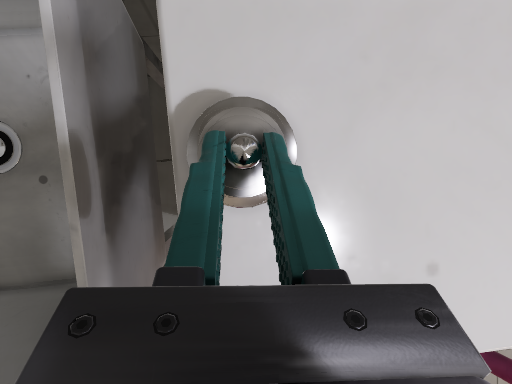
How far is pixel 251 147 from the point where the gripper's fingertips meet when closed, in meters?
0.011

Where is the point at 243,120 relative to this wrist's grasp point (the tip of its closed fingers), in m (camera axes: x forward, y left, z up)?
(0.008, 0.000, 0.016)

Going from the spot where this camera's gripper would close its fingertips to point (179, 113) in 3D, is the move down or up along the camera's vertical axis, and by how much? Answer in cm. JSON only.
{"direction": "up", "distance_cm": 3.5}

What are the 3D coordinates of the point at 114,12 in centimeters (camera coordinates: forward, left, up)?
(36.2, 17.5, 22.2)

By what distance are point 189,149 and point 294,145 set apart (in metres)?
0.064

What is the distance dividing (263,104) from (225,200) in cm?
6.2

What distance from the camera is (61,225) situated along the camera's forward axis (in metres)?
0.517

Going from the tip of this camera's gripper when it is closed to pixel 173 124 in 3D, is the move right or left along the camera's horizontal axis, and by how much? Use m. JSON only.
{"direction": "left", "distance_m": 0.058}

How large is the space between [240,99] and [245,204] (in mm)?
63

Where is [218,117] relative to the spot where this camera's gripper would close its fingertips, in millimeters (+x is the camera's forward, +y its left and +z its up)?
(7, 15, 17)

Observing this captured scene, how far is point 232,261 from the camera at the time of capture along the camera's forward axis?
0.795 ft

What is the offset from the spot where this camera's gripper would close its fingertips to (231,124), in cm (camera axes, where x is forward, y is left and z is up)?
(0.7, 0.8, 1.3)

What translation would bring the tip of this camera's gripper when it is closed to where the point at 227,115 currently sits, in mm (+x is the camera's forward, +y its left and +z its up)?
(7, 10, 19)

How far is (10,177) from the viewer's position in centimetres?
50.3

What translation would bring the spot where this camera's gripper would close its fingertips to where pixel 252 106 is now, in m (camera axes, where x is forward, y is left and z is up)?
(0.008, -0.005, 0.024)

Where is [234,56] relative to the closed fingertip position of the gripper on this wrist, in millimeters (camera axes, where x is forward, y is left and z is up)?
(64, 10, 80)

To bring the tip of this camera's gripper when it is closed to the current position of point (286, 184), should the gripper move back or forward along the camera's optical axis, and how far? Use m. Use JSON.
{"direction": "back", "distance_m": 0.049}

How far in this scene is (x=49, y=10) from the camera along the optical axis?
20.7 cm

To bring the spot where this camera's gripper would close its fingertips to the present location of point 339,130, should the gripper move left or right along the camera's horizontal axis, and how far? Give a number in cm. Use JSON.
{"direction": "right", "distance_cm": 7.6}

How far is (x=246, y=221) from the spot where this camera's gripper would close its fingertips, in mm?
90
